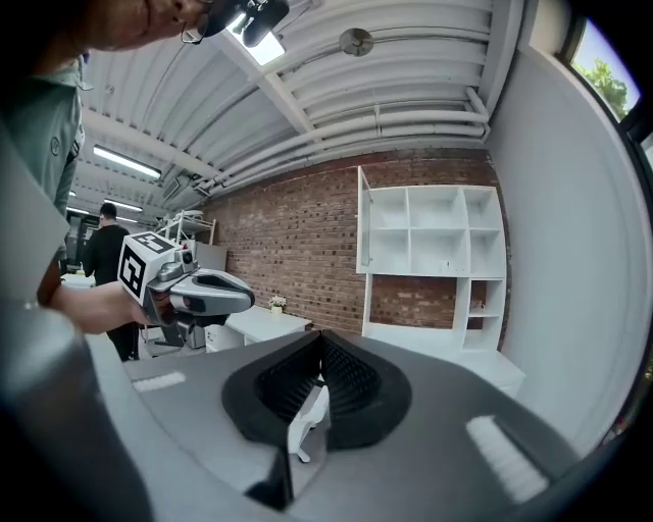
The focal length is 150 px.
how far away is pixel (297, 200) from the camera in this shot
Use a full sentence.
Pixel (297, 200) sits 5.8ft from the camera.

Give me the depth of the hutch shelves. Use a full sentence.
Seen from the camera, the hutch shelves lies at a depth of 3.6ft.

